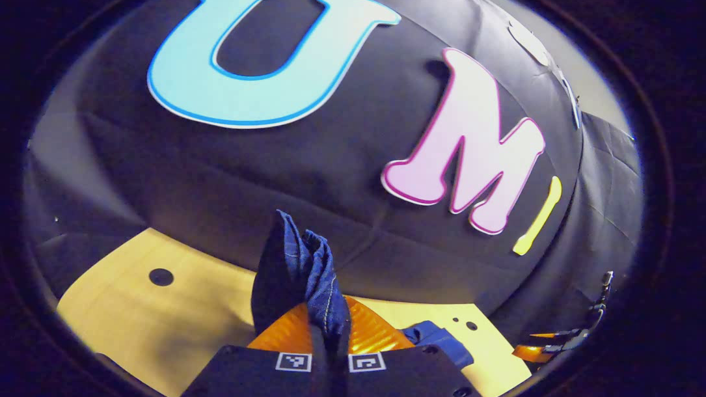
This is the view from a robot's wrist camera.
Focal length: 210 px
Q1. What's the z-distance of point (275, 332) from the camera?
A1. 7.9 centimeters

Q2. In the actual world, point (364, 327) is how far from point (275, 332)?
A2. 4.6 centimeters

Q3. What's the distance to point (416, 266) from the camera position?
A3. 43.4 centimeters

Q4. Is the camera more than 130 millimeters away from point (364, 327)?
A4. no

